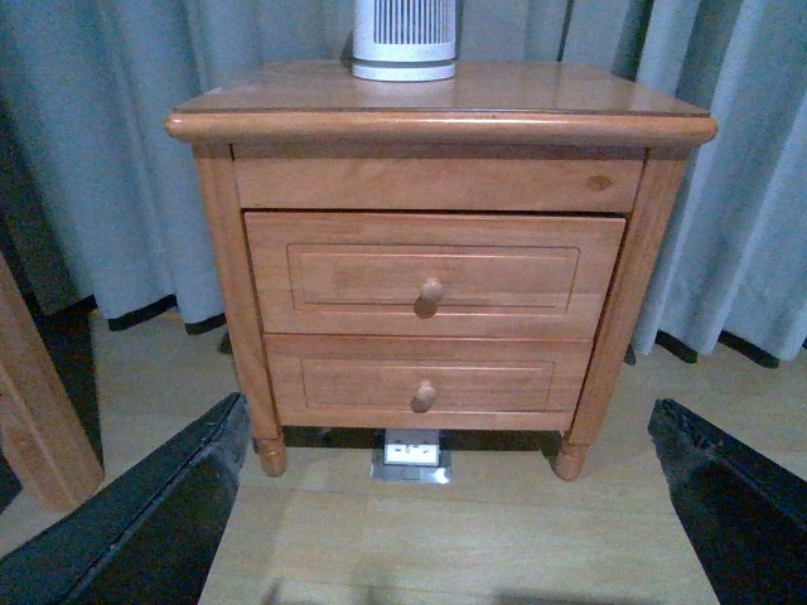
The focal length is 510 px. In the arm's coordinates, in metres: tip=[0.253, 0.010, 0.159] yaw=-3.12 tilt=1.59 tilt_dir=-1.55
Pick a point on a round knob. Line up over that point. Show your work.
Round knob: at (431, 290)
Going straight down, the gripper lands: below the image
Gap right in the image ≈ 0.026 m
Gap up in the image ≈ 0.373 m
Image right, in the arm's axes = (cos(yaw), sin(yaw)) = (cos(-3.12), sin(-3.12)) = (-1.000, -0.022)
Image up, in the arm's axes = (-sin(yaw), cos(yaw)) = (0.022, -1.000)
Move = gap right × image right + gap up × image up = 0.026 × (-1.000, -0.022) + 0.373 × (0.022, -1.000) = (-0.018, -0.374) m
Target = tip + move = (0.253, 0.010) + (-0.018, -0.374) = (0.235, -0.364) m
Distance to move = √((-0.018)² + (-0.374)²) = 0.374 m
Lined up already (within 0.02 m)? 0.374 ≥ 0.02, so no
